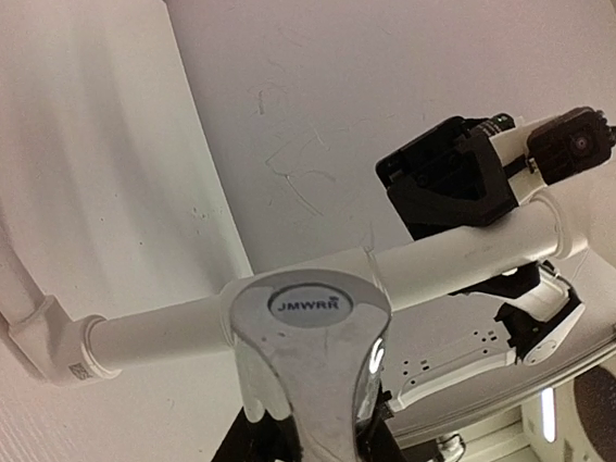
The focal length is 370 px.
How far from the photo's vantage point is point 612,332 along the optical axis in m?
0.657

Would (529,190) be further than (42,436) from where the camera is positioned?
Yes

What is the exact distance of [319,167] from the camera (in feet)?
2.099

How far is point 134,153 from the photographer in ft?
1.144

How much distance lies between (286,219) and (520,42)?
581mm

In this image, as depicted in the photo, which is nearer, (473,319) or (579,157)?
(579,157)

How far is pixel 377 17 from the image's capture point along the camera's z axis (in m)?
0.594

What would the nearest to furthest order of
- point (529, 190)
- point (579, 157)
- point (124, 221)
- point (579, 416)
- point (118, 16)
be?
point (579, 157), point (529, 190), point (124, 221), point (118, 16), point (579, 416)

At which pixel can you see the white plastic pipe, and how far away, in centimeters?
[452, 257], 13.6 centimeters

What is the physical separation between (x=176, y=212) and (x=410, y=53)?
1.607ft

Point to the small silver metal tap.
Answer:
(313,331)

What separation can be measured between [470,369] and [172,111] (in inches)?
21.84

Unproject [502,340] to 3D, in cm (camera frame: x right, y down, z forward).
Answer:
(26.8, 15.4, 45.0)

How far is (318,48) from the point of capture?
0.608 meters

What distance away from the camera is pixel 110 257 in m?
0.263

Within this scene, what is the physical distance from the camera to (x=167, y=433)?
249 millimetres

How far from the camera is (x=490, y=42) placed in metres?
0.587

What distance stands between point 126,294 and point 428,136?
250 millimetres

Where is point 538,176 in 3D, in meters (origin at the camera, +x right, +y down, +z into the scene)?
(0.144, -0.033, 0.199)
